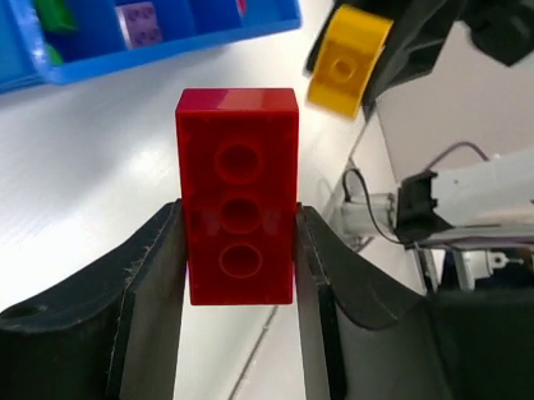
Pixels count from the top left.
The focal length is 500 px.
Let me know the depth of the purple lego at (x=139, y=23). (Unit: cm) The depth is 37.4 centimetres.
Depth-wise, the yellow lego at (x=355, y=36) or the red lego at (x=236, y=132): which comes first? The red lego is nearer the lens.
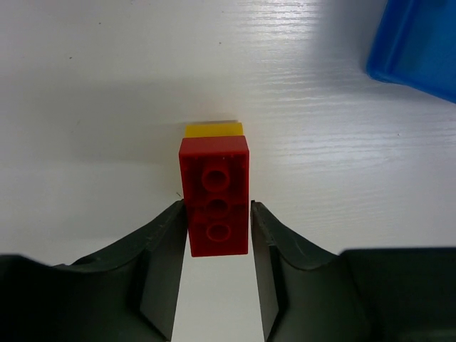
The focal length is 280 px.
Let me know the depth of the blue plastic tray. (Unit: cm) The depth is 12.0 centimetres.
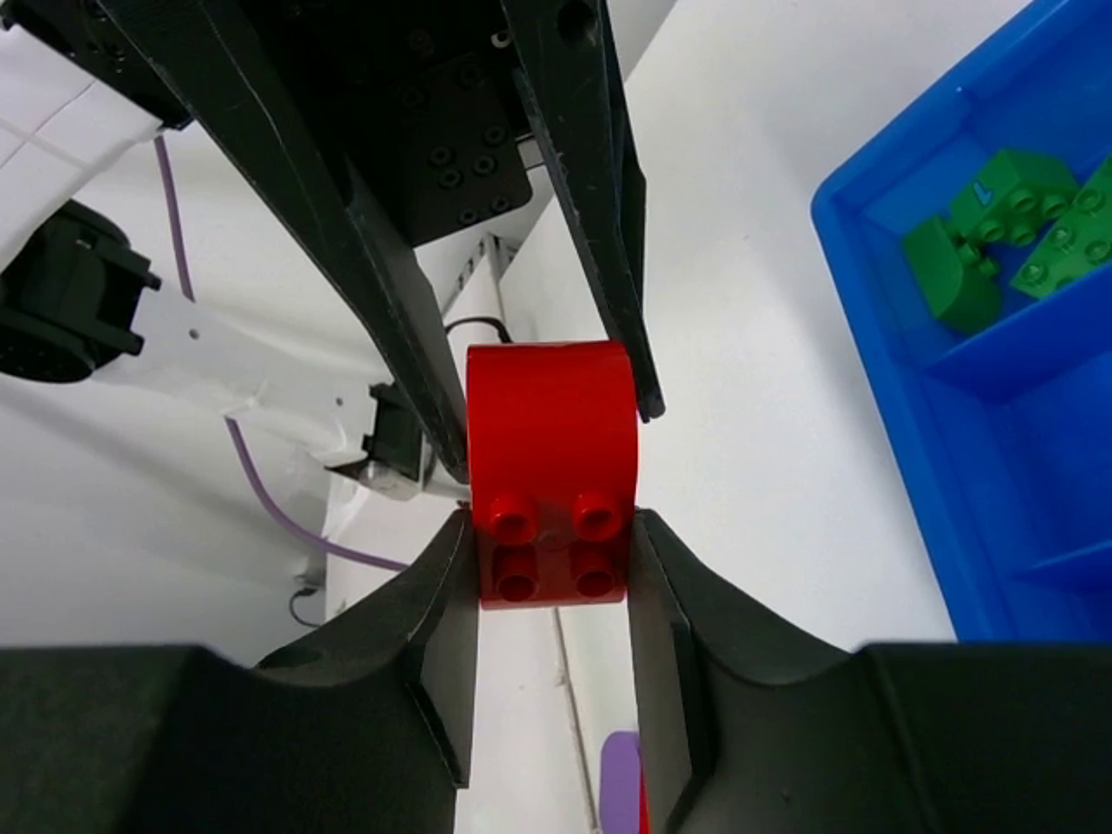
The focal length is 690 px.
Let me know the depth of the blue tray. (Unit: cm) The depth is 28.3 centimetres.
